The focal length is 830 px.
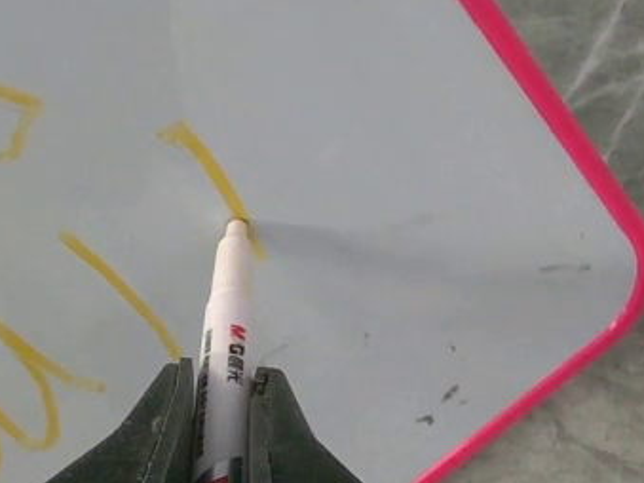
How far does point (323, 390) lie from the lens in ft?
0.722

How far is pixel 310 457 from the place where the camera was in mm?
96

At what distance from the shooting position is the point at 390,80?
0.181 metres

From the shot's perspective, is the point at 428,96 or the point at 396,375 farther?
the point at 396,375

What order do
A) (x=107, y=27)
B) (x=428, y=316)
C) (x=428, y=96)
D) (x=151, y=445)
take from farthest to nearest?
(x=428, y=316) > (x=428, y=96) > (x=107, y=27) > (x=151, y=445)

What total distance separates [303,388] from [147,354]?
0.045m

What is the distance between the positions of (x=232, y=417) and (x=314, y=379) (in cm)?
10.3

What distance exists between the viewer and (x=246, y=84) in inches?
6.77

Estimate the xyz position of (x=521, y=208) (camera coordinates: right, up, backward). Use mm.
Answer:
(49, 8, -212)

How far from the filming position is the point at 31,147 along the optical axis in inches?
6.51

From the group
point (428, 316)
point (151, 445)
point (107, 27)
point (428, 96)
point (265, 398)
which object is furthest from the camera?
point (428, 316)

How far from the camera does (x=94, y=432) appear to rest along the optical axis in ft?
0.670

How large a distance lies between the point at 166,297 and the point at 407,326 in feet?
0.219

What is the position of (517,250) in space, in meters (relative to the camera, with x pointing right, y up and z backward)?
(0.051, -0.002, -0.220)

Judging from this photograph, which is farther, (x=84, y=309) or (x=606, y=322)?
(x=606, y=322)

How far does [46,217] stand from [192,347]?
1.95 inches

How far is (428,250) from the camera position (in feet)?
0.695

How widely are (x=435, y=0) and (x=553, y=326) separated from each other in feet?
0.317

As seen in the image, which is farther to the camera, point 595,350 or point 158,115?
point 595,350

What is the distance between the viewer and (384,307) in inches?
8.61

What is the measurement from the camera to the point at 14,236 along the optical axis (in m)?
0.173

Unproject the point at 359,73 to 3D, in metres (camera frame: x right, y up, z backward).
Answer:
(0.008, 0.035, -0.178)
